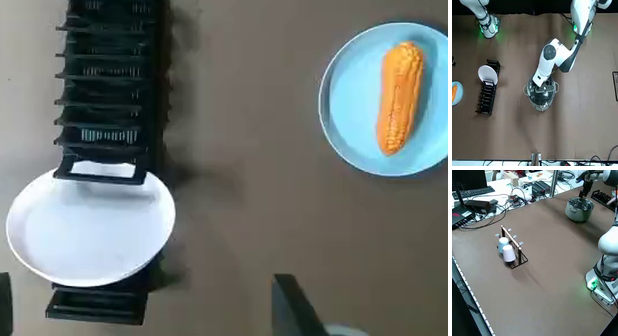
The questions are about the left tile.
fingers to the corn located at (399, 96) how far
[centimetres] -> The gap is 44.9 centimeters.
